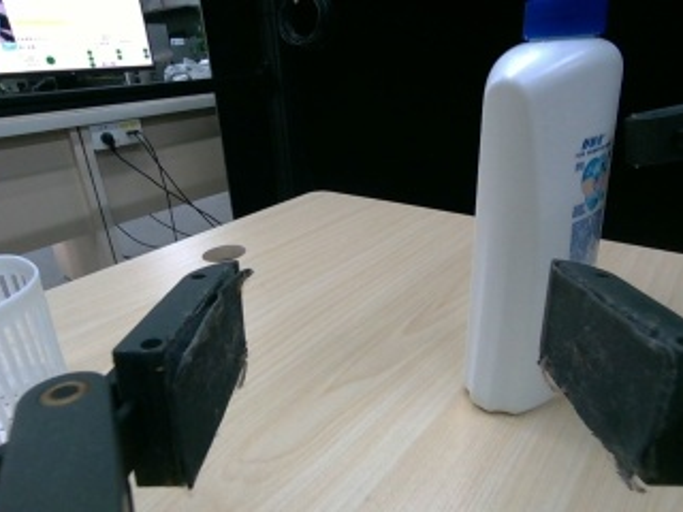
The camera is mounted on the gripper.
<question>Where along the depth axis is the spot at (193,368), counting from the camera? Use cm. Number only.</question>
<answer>7.5</answer>
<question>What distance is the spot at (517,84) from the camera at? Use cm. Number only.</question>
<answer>21.1</answer>
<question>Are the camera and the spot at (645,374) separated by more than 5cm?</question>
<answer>yes</answer>
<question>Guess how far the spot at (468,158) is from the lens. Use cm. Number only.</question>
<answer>124.4</answer>
